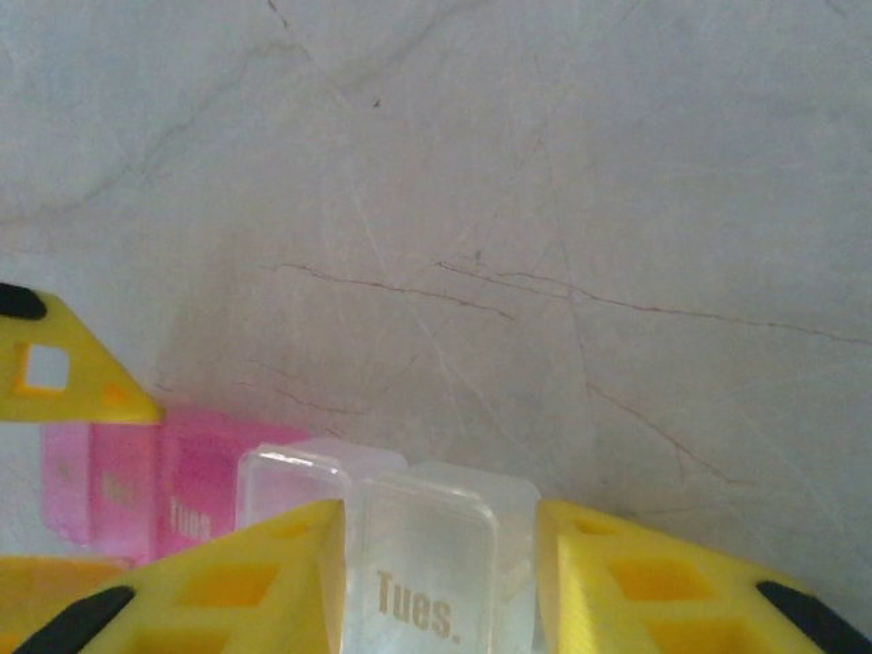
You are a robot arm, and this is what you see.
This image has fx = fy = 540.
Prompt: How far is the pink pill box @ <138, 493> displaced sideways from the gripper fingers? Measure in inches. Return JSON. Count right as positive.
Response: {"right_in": -2.8}

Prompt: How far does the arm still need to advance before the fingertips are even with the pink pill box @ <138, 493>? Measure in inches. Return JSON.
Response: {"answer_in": 1.1}

